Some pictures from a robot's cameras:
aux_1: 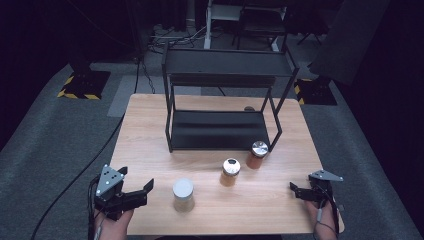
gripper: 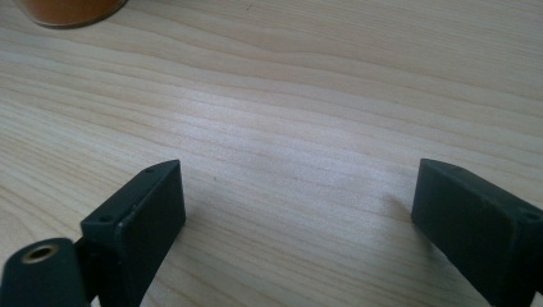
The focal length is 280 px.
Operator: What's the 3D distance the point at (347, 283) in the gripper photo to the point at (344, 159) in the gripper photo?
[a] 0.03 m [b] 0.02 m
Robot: a
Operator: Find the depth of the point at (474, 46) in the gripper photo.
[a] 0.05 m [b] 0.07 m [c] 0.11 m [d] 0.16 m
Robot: c
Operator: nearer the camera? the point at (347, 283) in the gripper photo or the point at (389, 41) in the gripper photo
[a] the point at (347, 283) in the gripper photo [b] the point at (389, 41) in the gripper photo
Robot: a
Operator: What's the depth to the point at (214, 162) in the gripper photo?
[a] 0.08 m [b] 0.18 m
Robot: a
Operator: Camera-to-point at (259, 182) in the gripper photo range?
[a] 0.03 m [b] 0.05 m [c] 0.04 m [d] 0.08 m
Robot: d
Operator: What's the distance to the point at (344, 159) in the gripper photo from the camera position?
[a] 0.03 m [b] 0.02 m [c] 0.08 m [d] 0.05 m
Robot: c
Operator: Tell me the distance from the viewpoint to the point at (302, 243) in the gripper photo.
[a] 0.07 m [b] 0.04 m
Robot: a
